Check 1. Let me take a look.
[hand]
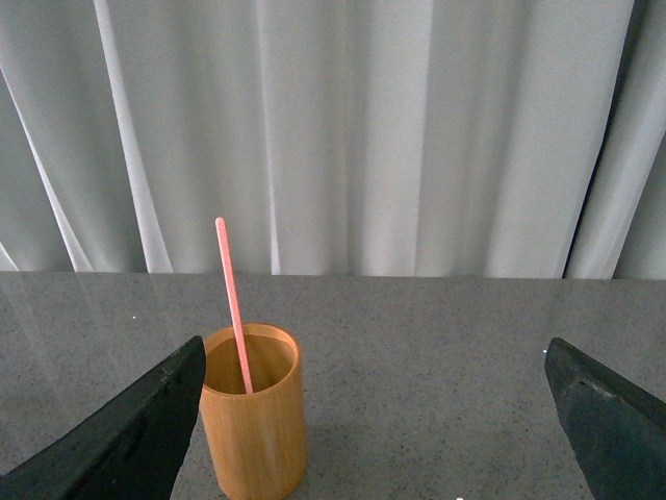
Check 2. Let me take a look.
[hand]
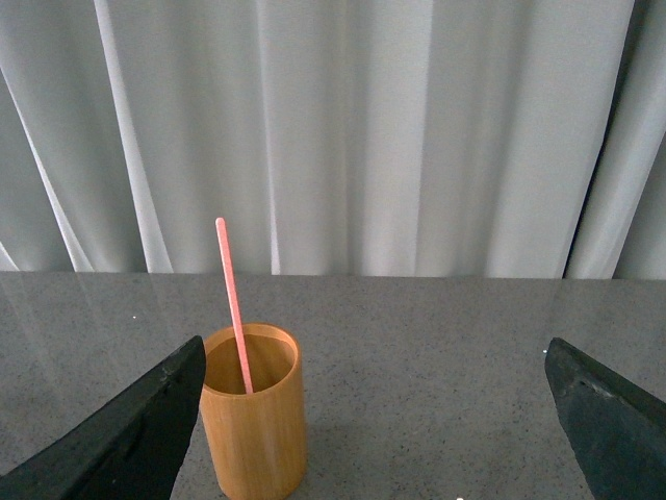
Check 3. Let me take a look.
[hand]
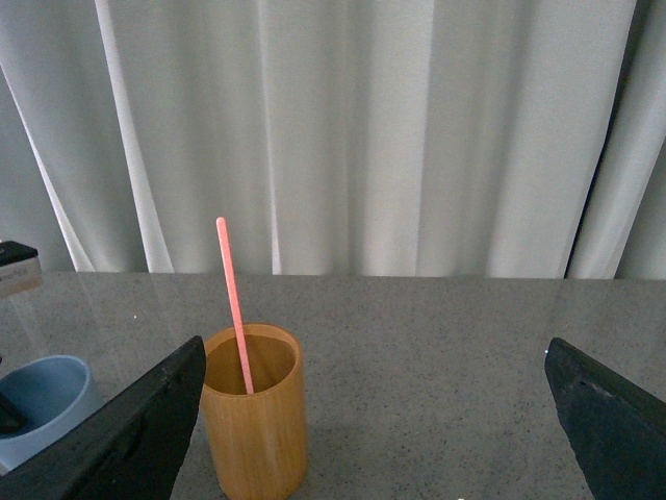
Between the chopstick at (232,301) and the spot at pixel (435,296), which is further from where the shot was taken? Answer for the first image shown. The spot at pixel (435,296).
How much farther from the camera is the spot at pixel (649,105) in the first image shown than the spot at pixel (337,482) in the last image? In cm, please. 14.7 centimetres.
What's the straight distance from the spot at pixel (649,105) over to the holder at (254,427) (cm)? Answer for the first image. About 58.0 centimetres.
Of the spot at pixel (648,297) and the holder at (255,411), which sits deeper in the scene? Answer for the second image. The spot at pixel (648,297).
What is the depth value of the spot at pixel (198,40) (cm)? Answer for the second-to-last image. About 51.5 centimetres.
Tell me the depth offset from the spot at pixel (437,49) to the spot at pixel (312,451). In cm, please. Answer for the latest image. About -9.7 centimetres.
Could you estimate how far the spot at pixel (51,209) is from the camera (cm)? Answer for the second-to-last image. About 63.9 centimetres.
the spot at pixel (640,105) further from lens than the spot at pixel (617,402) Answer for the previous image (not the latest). Yep.
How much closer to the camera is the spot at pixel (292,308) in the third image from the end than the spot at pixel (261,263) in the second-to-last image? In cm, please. 10.5 centimetres.
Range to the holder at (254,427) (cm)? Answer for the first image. About 29.1 centimetres.
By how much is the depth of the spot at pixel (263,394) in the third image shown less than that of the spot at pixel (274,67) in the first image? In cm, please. 21.5 centimetres.
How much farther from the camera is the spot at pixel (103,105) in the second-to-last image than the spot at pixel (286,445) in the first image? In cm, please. 25.2 centimetres.
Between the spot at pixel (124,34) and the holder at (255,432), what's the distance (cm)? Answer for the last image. About 46.0 centimetres.
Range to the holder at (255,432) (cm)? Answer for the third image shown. About 29.2 centimetres.
